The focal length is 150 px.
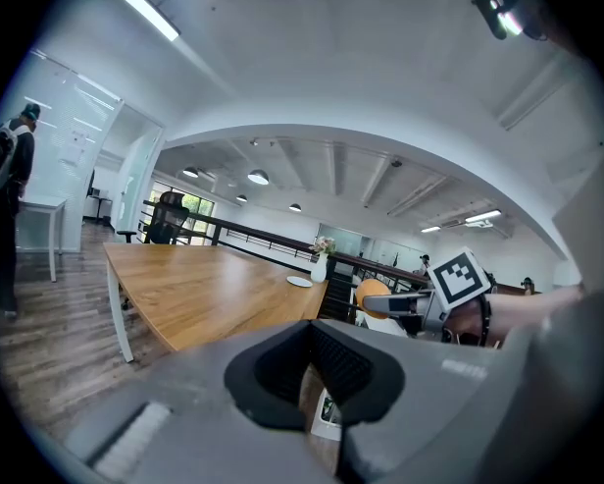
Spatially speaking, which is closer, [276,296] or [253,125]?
[276,296]

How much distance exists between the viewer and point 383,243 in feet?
19.581

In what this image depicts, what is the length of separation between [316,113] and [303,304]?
177.5 cm

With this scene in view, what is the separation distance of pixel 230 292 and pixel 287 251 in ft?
21.543

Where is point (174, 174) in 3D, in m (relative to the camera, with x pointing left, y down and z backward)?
(4.868, -2.586, -4.311)

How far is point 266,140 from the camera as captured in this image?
146.97 inches

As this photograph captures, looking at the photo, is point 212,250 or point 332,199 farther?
point 332,199

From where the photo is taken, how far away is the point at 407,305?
0.196 meters

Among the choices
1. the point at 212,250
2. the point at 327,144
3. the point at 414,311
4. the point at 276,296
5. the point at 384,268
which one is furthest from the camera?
the point at 327,144

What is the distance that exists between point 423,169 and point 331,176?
2.817 metres

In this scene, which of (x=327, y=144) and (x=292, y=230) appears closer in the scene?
(x=327, y=144)

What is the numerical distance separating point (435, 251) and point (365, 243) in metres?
3.472

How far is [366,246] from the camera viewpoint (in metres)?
6.137

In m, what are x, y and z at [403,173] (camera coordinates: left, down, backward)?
(-2.762, -1.882, -3.355)

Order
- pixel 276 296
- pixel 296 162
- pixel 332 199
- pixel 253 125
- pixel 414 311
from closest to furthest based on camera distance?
pixel 414 311 → pixel 276 296 → pixel 253 125 → pixel 296 162 → pixel 332 199

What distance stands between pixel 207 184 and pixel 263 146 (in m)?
3.147

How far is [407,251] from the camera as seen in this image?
18.734 ft

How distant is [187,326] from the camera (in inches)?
10.45

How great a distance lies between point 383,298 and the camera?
22.4cm

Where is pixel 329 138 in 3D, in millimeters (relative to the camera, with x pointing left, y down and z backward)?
(-301, -1119, -1400)

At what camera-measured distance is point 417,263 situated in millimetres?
5566

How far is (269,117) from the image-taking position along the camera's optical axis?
4.603ft

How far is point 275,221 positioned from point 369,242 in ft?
14.299
